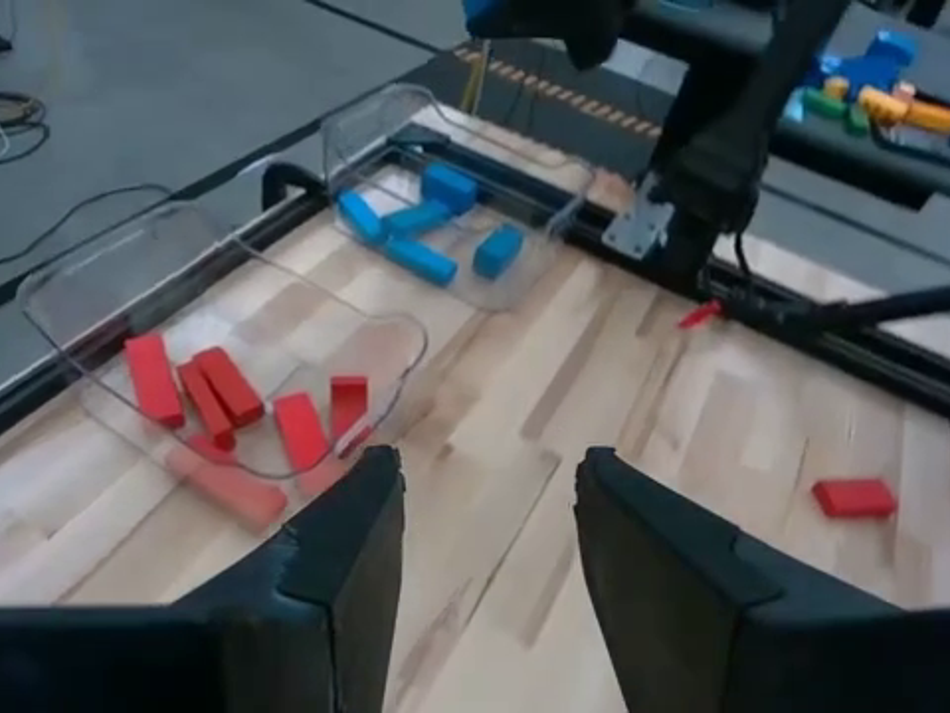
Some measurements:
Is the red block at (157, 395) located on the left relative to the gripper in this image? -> yes
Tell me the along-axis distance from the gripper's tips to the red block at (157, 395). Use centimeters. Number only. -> 35.9
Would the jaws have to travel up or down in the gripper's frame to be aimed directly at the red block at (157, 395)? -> down
